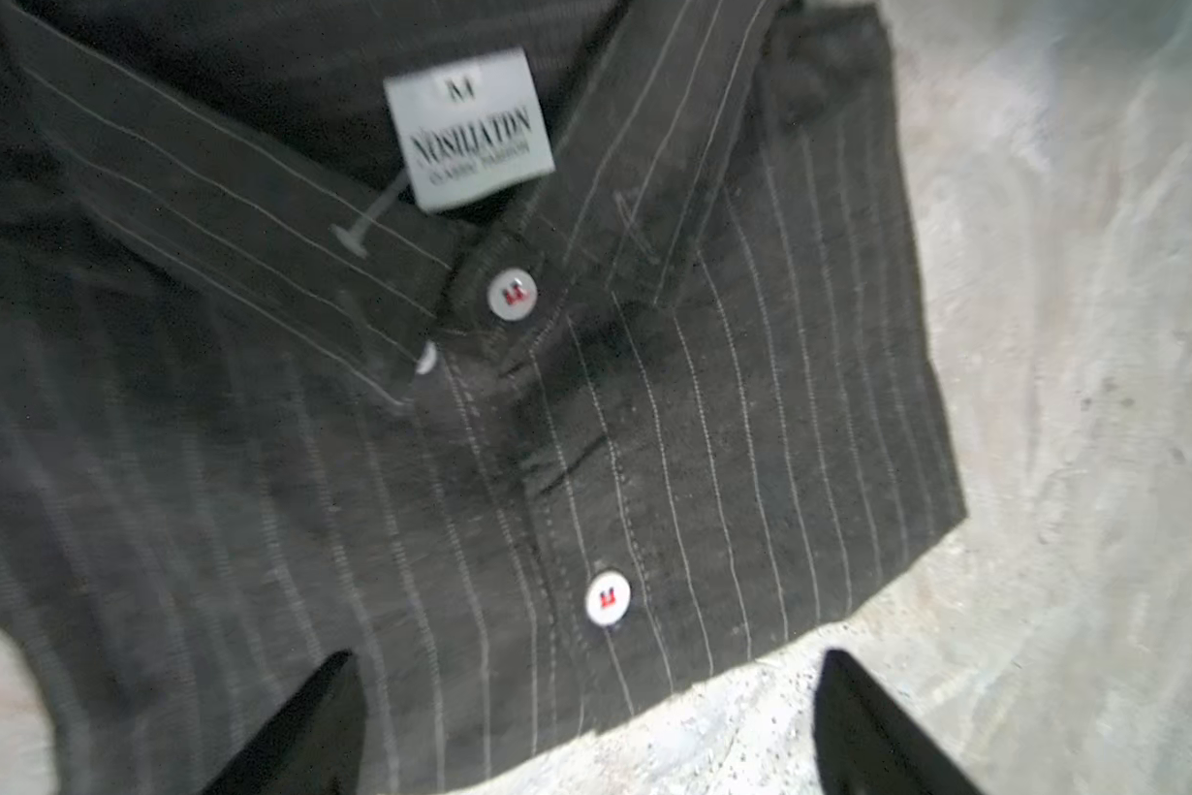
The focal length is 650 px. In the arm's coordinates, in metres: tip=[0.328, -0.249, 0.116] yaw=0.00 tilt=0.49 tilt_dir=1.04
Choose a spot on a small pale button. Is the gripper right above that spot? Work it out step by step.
Small pale button: pixel (610, 593)
Where the gripper would land: (511, 515)
Offset right in the image ≈ 0.024 m
Offset up in the image ≈ -0.019 m
Image right, in the arm's axes = (cos(yaw), sin(yaw)) = (cos(0.00), sin(0.00)) = (1.000, 0.000)
Image up, in the arm's axes = (-sin(yaw), cos(yaw)) = (0.000, 1.000)
Move = offset right × image right + offset up × image up = 0.024 × (1.000, 0.000) + (-0.019) × (0.000, 1.000) = (0.024, -0.019) m
New position = tip + move = (0.328, -0.249) + (0.024, -0.019) = (0.352, -0.268) m
Length of the move = √(0.024² + (-0.019)²) = 0.031 m
Lined up (within 0.02 m)? 0.031 ≥ 0.02, so no
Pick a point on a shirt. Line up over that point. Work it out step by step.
Shirt: pixel (189, 388)
Where the gripper would land: (511, 515)
Offset right in the image ≈ -0.073 m
Offset up in the image ≈ 0.030 m
Image right, in the arm's axes = (cos(yaw), sin(yaw)) = (cos(0.00), sin(0.00)) = (1.000, 0.000)
Image up, in the arm's axes = (-sin(yaw), cos(yaw)) = (0.000, 1.000)
Move = offset right × image right + offset up × image up = -0.073 × (1.000, 0.000) + 0.030 × (0.000, 1.000) = (-0.073, 0.030) m
New position = tip + move = (0.328, -0.249) + (-0.073, 0.030) = (0.255, -0.219) m
Length of the move = √((-0.073)² + 0.030²) = 0.079 m
Already lined up (within 0.02 m)? 0.079 ≥ 0.02, so no
